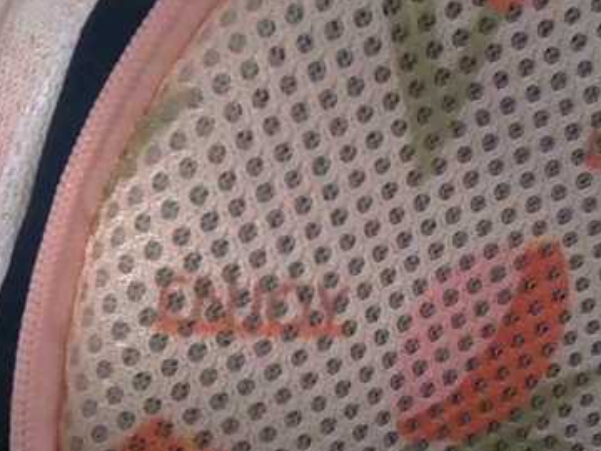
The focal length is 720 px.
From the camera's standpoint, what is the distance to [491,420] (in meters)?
0.099

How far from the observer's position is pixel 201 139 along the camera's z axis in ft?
0.279

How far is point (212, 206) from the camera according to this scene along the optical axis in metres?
0.086

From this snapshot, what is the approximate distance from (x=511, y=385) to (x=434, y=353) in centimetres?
1.3

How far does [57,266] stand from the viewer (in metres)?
0.082

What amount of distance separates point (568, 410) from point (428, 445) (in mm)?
22

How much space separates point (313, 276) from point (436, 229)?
0.018m

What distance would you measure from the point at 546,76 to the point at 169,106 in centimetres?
4.9

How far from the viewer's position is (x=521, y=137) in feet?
0.313

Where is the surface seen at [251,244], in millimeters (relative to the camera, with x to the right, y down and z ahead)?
(-6, 2, 88)

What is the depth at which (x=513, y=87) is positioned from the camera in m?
0.094

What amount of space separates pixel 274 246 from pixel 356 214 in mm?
11

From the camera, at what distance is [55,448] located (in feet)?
0.281

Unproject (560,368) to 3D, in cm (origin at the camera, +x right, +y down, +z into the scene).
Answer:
(3.7, 2.0, 10.0)

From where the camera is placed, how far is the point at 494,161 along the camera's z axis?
0.313 ft

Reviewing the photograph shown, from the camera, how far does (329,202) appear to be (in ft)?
0.296

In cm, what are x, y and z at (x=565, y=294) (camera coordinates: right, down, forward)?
(3.7, 1.0, 10.0)
